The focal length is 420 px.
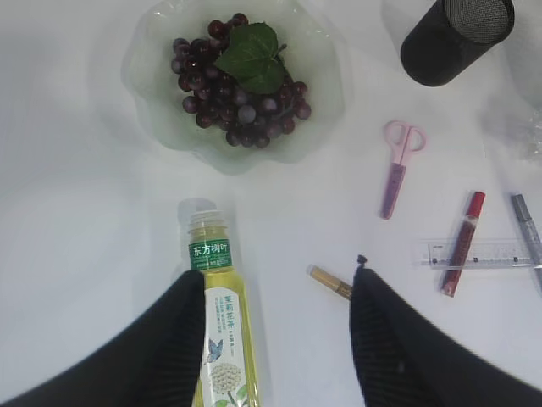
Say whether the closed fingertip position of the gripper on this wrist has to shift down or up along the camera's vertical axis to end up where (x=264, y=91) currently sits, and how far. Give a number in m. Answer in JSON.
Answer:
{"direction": "up", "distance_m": 0.136}

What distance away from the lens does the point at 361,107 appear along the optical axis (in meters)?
0.512

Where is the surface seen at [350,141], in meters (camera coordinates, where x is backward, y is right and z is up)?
(-0.501, 0.095, 0.059)

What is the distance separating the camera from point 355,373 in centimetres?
44.9

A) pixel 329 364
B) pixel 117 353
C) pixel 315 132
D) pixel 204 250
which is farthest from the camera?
pixel 315 132

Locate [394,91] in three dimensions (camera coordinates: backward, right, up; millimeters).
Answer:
(-523, 153, 122)

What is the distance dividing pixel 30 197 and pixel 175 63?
0.680 ft

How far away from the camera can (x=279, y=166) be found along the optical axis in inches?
19.01

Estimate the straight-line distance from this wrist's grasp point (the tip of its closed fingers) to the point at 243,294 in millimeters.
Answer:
292

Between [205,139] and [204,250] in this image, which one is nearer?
[204,250]

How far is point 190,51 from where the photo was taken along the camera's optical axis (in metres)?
0.437

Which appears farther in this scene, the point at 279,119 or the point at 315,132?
the point at 315,132

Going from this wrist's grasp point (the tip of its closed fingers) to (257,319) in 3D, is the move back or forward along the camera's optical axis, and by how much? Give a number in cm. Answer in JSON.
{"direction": "forward", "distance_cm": 32.5}

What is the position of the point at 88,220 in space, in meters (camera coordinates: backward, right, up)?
(-0.442, -0.193, -0.033)

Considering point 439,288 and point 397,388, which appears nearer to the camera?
point 397,388

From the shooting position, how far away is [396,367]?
0.084 m

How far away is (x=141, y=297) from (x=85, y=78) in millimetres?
250

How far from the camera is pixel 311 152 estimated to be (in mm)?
492

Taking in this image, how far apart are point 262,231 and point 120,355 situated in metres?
0.389

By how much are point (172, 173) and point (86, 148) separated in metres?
0.095

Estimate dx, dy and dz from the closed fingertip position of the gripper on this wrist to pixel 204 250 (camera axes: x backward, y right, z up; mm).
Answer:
(-284, -68, -27)

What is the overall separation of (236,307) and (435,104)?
1.151ft

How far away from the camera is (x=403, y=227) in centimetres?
48.9

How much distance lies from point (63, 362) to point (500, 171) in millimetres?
535

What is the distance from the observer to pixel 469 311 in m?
0.480

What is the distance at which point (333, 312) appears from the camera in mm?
458

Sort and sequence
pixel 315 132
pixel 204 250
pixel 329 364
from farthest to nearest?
pixel 315 132 > pixel 329 364 > pixel 204 250
